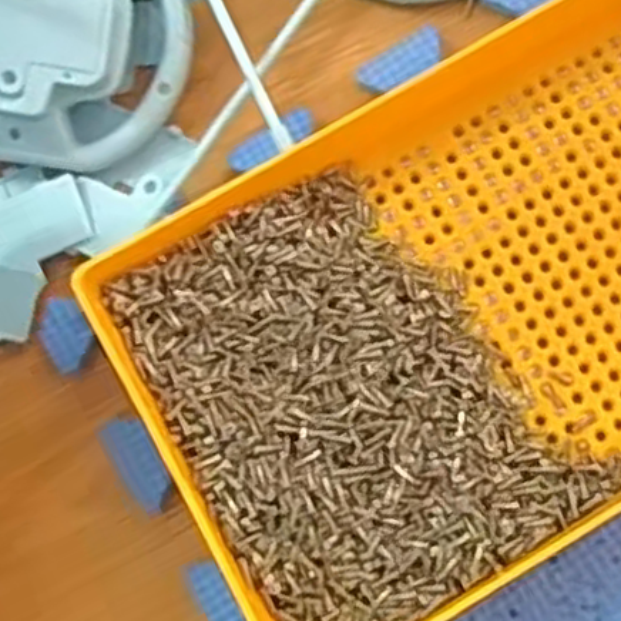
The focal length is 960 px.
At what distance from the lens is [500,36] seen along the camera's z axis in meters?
0.33

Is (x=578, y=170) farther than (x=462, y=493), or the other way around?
(x=578, y=170)

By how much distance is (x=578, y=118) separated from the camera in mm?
317

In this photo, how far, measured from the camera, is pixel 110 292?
1.031 ft

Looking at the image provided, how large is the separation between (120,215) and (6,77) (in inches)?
2.27

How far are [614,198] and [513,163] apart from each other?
36 millimetres

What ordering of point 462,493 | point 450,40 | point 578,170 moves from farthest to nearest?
point 450,40 > point 578,170 > point 462,493

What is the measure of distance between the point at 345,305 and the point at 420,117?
7.5 centimetres

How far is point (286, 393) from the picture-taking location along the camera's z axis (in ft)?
0.97

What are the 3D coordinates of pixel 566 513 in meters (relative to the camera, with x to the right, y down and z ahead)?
(0.077, 0.061, 0.281)

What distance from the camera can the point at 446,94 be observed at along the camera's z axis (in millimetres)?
329

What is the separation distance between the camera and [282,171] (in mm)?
319

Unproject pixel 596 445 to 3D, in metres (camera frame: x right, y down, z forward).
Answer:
(0.090, 0.043, 0.295)

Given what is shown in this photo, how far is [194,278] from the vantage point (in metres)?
0.31

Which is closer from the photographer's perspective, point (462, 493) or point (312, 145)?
point (462, 493)

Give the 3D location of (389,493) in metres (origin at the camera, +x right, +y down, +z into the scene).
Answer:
(0.024, 0.054, 0.285)

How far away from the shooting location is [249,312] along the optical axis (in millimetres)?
308

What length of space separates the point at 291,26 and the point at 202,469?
0.16 meters

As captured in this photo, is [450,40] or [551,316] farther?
[450,40]

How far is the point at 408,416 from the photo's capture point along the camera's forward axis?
286 millimetres

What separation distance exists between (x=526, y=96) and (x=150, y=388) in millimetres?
158

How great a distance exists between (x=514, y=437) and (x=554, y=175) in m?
0.09

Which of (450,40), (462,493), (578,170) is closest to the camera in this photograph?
(462,493)
